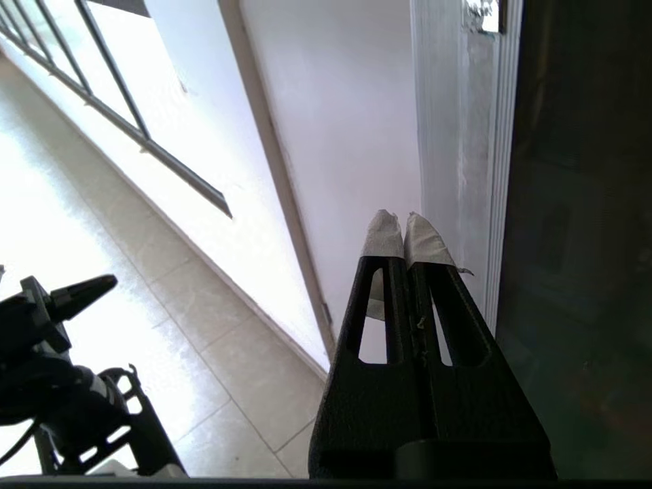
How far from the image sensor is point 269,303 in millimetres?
1583

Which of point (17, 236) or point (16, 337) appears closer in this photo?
point (16, 337)

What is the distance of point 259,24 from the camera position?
73.8cm

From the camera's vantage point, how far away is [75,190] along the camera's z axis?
288.8 cm

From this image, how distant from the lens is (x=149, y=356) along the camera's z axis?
188.2cm

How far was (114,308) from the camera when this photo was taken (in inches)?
83.56

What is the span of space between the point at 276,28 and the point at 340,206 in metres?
0.32

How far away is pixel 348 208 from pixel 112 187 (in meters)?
2.44

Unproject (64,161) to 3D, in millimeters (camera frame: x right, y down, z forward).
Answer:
(-1799, -576, 3190)

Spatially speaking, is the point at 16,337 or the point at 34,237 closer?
the point at 16,337

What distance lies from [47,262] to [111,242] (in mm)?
332

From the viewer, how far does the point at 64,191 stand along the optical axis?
114.74 inches

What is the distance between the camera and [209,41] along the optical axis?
870mm

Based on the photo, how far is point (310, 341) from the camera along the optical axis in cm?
142.2

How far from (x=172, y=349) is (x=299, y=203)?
1.19 m

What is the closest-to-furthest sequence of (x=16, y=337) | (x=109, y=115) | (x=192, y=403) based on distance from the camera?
(x=16, y=337) → (x=192, y=403) → (x=109, y=115)

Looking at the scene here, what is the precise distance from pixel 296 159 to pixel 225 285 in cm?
127.7

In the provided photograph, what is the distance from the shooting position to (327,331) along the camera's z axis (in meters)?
1.28

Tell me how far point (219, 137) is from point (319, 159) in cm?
36.3

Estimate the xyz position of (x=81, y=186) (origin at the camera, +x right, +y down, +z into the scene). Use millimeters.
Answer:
(-1539, -368, 2912)

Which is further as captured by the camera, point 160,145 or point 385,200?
point 160,145

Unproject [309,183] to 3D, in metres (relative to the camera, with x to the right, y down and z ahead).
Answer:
(-0.032, -0.124, 0.901)

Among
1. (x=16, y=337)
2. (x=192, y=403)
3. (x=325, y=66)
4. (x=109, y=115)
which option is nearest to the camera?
(x=16, y=337)
